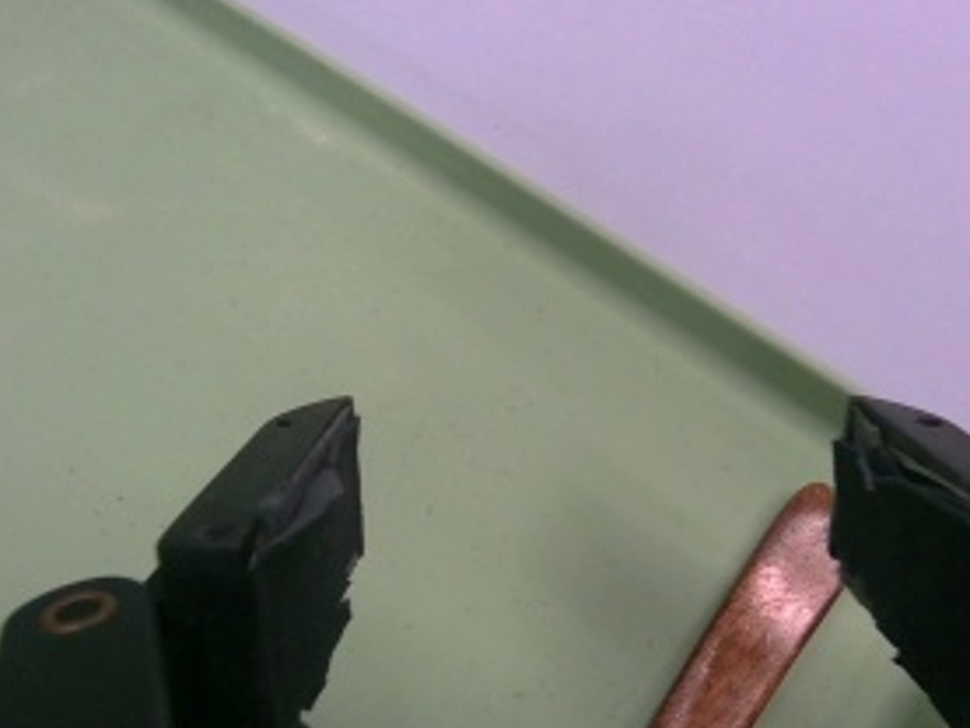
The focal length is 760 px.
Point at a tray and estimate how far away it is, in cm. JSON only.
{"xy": [145, 239], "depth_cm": 17.4}
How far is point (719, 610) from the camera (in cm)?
13.7
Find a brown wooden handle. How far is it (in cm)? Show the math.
Location: (786, 589)
Edge pixels: (699, 645), (773, 692)
Size in the image = √((773 − 699)² + (692 − 645)²) = 88 px
Real size ≈ 1.5 cm
Distance from the camera = focal length × real size ÷ size in the image = 760 × 1.5 ÷ 88 = 13.0 cm
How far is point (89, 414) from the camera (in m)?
0.156
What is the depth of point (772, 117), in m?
0.196
